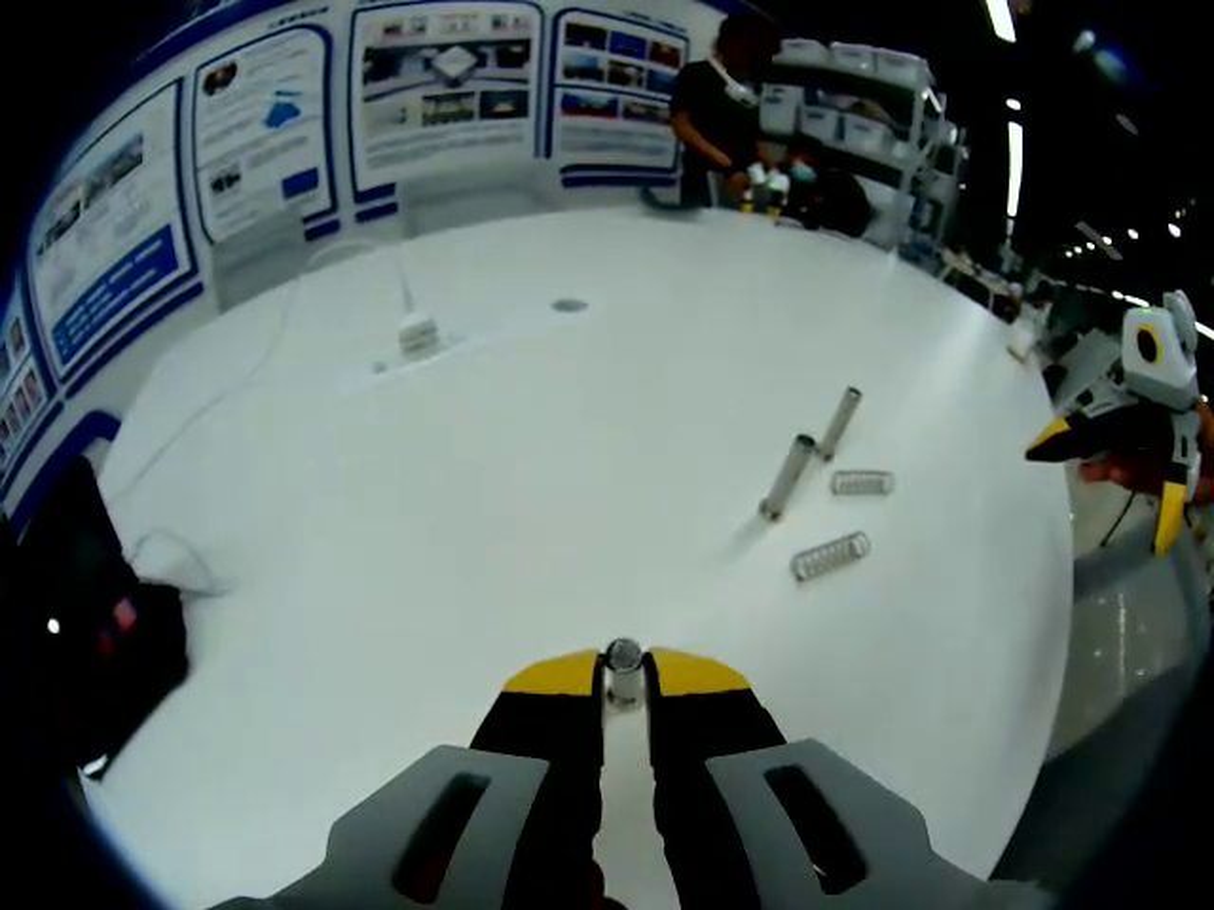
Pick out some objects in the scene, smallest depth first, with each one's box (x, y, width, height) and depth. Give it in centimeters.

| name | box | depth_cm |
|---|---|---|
| metal spring | [791, 533, 80, 49] | 19.3 |
| metal spring | [831, 470, 64, 25] | 23.8 |
| white power adapter | [398, 313, 44, 47] | 30.1 |

